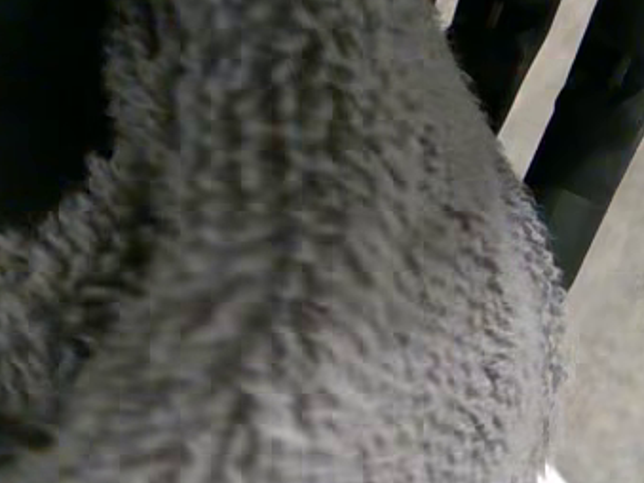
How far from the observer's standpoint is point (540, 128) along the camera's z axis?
0.643 metres

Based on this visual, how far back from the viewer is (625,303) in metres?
0.595

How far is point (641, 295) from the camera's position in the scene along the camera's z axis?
1.939 feet

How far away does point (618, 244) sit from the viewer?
0.604 meters
